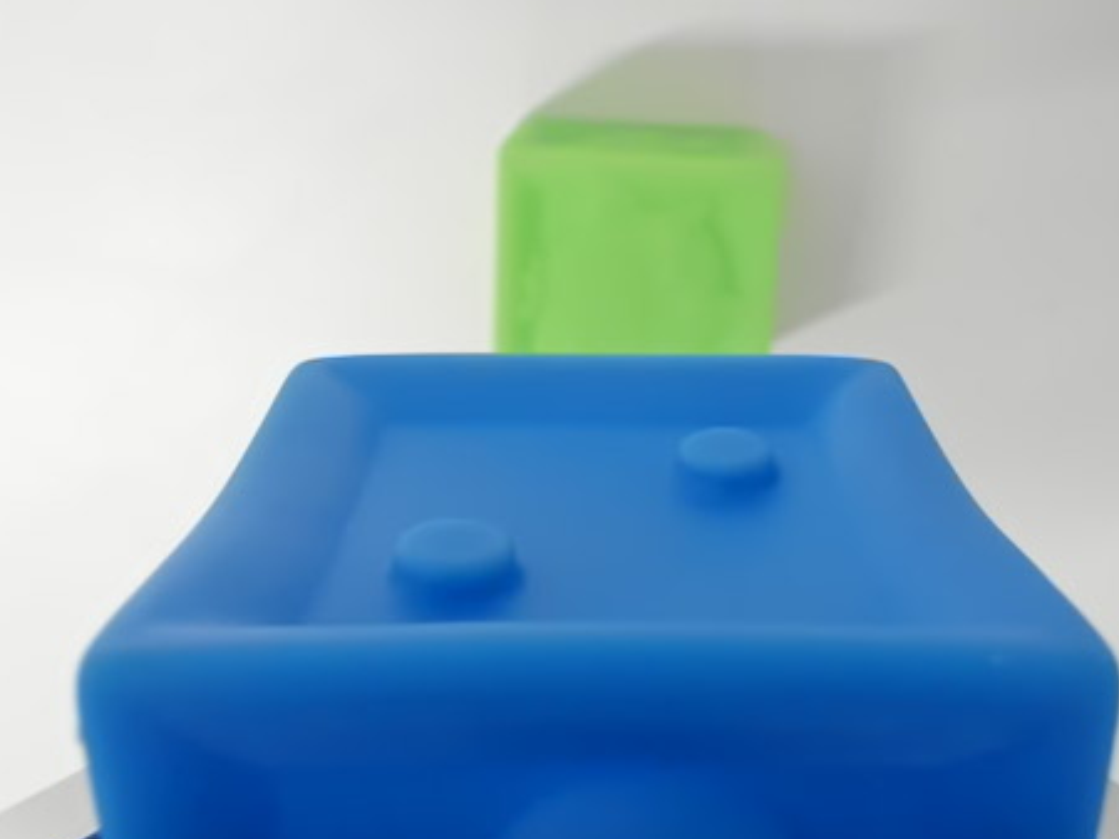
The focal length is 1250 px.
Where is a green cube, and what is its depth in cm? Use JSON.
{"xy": [641, 232], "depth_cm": 23.4}
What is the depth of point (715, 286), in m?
0.236
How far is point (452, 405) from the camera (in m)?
0.102
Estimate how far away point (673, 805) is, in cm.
7.1
